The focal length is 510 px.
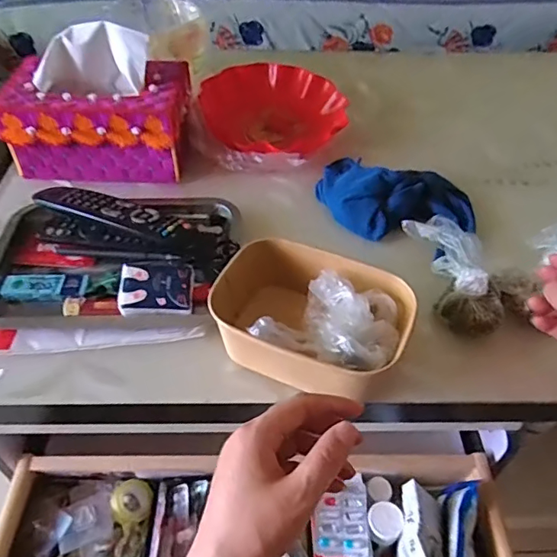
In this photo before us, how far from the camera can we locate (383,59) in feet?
2.860

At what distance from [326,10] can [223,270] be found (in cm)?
97.7

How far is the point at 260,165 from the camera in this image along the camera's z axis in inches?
25.05

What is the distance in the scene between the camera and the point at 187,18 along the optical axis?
0.757 meters

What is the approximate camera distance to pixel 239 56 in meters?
0.955

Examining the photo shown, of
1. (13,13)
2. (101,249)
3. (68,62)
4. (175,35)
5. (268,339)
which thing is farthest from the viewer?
(13,13)

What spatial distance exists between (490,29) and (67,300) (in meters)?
1.207

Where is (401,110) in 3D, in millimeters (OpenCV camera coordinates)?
(180, -245, 740)

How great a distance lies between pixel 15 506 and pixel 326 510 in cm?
34.5

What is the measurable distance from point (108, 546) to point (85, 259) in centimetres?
31.4

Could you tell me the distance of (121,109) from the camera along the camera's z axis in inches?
22.61

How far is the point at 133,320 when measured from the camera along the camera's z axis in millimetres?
482

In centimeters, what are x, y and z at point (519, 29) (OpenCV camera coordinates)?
(58.8, -60.9, 123.9)

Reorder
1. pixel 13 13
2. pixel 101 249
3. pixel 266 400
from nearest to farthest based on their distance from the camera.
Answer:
pixel 266 400, pixel 101 249, pixel 13 13

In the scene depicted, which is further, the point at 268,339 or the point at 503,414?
the point at 503,414

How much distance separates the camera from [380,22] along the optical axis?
3.906 feet

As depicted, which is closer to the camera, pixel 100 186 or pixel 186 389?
pixel 186 389

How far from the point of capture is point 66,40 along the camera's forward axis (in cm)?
59.2

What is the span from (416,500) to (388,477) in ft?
0.189

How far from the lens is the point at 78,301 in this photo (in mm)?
492

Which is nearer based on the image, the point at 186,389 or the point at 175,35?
the point at 186,389

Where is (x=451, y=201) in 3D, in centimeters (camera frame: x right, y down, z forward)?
(20.4, -9.0, 59.8)
